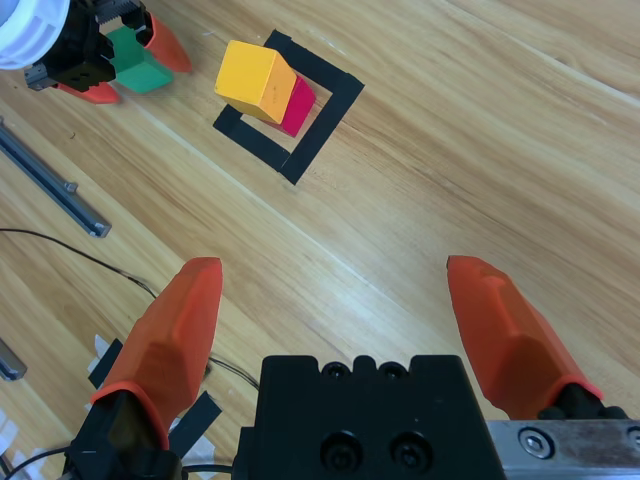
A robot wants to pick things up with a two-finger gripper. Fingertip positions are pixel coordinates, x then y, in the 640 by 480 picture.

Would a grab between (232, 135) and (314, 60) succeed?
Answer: Yes

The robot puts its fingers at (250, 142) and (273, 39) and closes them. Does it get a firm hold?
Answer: Yes

